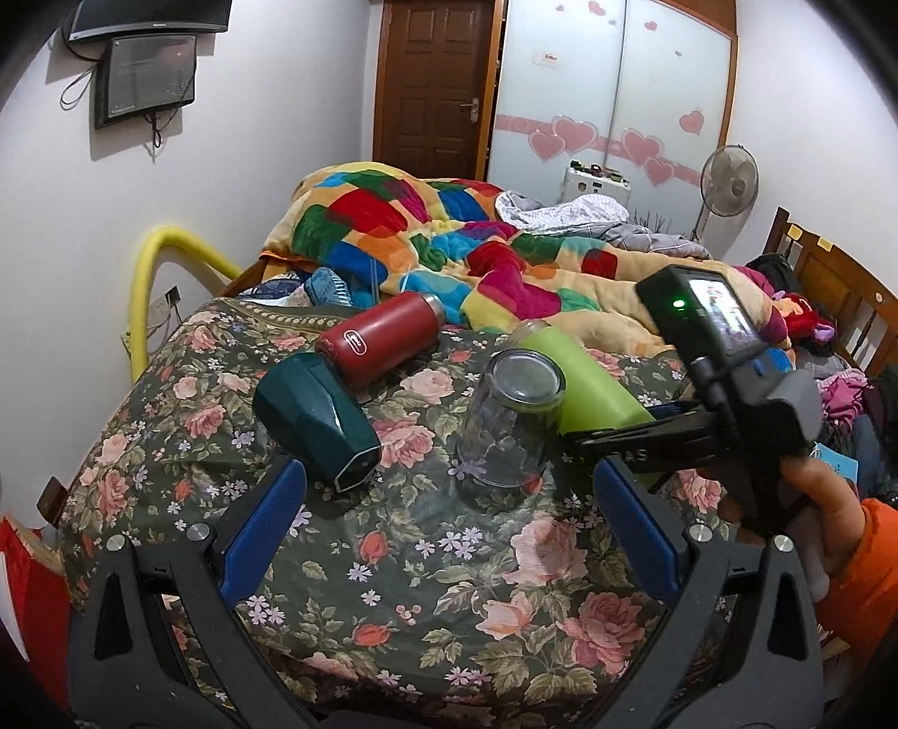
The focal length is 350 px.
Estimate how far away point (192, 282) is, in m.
1.075
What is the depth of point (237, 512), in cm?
7.5
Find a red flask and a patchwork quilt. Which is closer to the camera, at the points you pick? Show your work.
Red flask: at (382, 342), depth ≈ 29.1 cm
Patchwork quilt: at (449, 247), depth ≈ 77.7 cm
Comparison: 29.1 < 77.7
Closer: red flask
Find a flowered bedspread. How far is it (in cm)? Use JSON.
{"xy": [427, 567], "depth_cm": 19.6}
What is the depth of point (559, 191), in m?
1.865
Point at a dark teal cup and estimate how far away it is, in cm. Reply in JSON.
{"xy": [320, 421], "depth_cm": 20.7}
